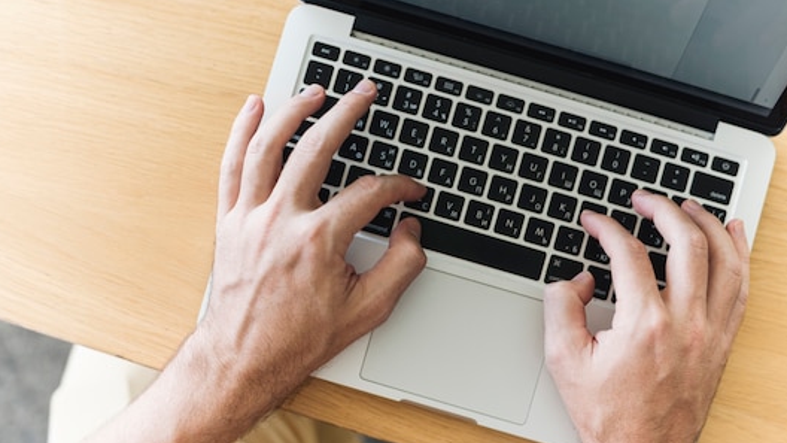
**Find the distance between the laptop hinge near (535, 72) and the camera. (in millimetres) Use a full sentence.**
The laptop hinge near (535, 72) lies at roughly 785 mm from the camera.

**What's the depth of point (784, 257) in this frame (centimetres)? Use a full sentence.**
The z-distance from the camera to point (784, 257) is 80.3 cm.

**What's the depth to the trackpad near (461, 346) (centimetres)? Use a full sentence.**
The estimated depth of the trackpad near (461, 346) from the camera is 76.6 cm.

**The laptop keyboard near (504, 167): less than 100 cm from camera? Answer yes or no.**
Yes.

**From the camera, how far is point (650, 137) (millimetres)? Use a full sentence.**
The camera is separated from point (650, 137) by 781 mm.

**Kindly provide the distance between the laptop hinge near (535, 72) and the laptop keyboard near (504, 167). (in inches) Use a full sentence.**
The straight-line distance between the laptop hinge near (535, 72) and the laptop keyboard near (504, 167) is 2.5 in.

